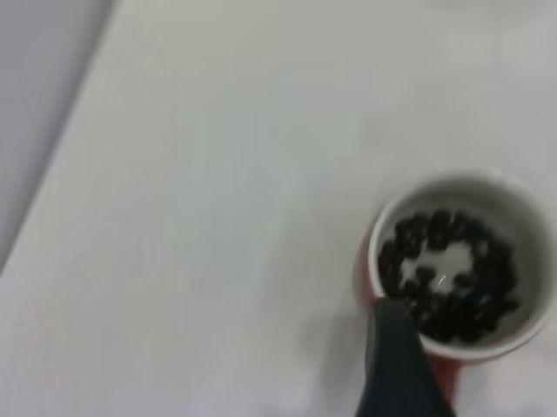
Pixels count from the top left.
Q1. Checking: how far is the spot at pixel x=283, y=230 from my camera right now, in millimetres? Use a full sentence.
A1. The camera is separated from the spot at pixel x=283, y=230 by 358 millimetres.

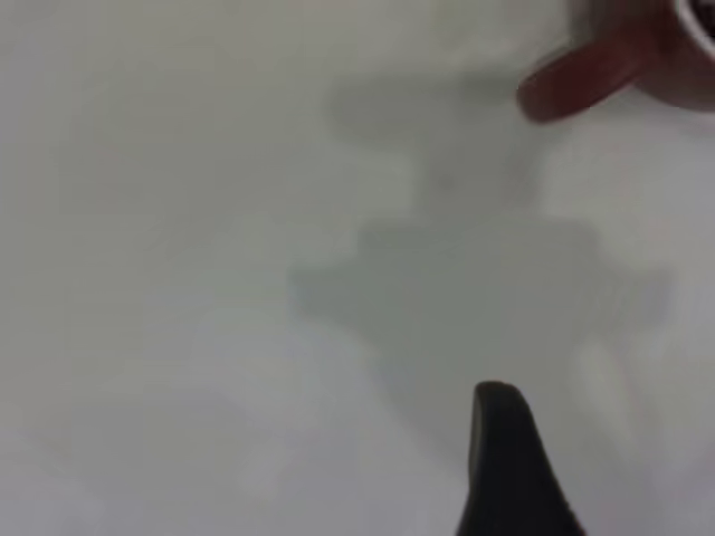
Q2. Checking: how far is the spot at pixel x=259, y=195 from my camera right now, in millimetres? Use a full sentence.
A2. The camera is separated from the spot at pixel x=259, y=195 by 320 millimetres.

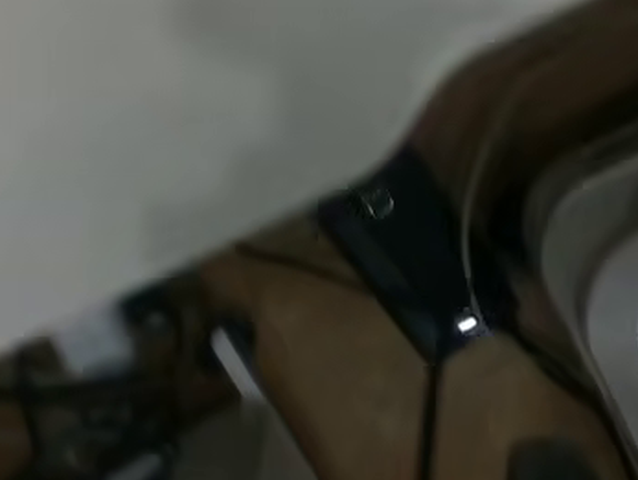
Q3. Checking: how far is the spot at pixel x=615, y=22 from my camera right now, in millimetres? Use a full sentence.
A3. The camera is separated from the spot at pixel x=615, y=22 by 1177 millimetres.

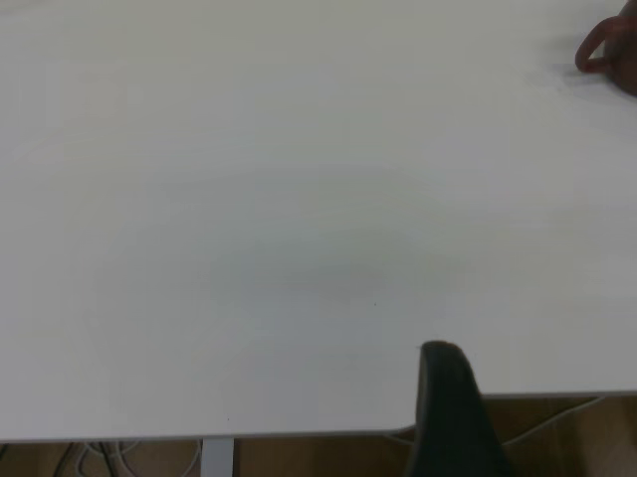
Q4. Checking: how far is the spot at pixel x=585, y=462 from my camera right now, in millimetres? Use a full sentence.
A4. The camera is separated from the spot at pixel x=585, y=462 by 1287 millimetres.

